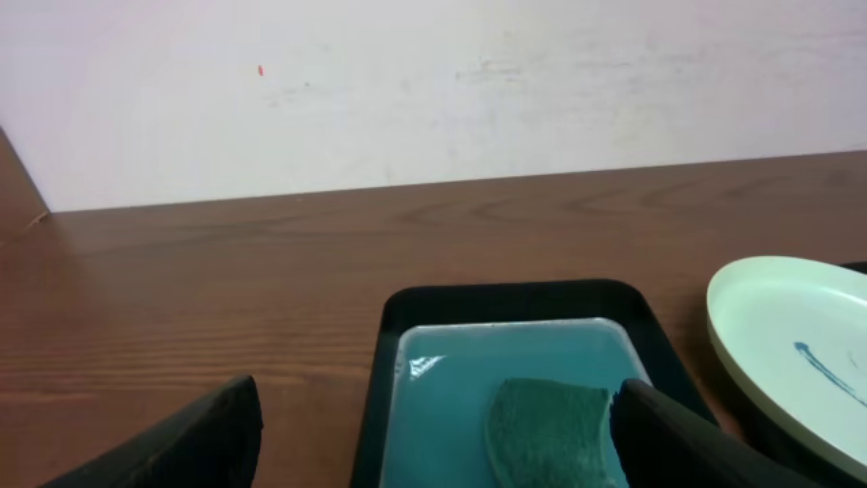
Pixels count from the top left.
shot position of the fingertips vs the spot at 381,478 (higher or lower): higher
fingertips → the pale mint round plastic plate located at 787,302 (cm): 33.5
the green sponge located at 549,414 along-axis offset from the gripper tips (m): 0.110
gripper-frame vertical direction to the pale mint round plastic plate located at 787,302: down
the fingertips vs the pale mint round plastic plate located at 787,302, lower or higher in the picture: lower
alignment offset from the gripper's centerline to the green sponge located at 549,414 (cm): right by 6.4, down by 12.2
